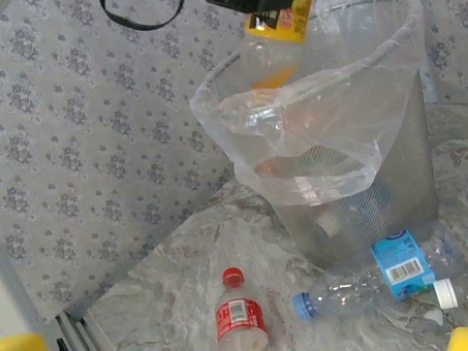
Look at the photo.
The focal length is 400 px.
If this photo were flipped top to bottom, would the red-capped bottle at (244,334) appear to the left or right of the blue-labelled bottle at (395,270)? left
If a cover slid in from the right edge of the image, would the blue-labelled bottle at (395,270) be hidden before or after the red-capped bottle at (244,334)? before
